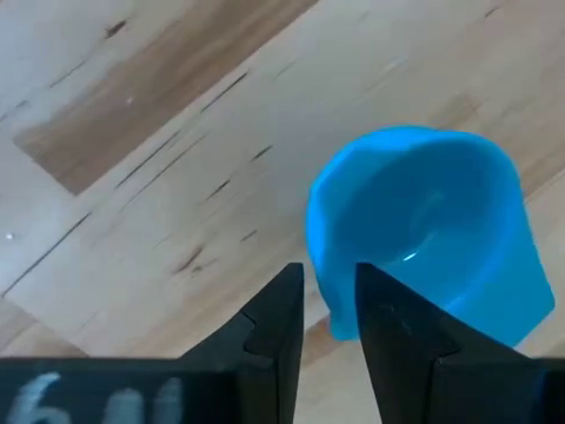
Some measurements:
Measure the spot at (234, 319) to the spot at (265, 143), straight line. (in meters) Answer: 0.061m.
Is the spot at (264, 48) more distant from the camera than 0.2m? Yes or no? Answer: No.
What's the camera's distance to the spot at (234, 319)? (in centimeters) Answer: 7.1cm.
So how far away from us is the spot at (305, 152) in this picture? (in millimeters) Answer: 119mm.
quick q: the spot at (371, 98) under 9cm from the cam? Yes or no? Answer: No.
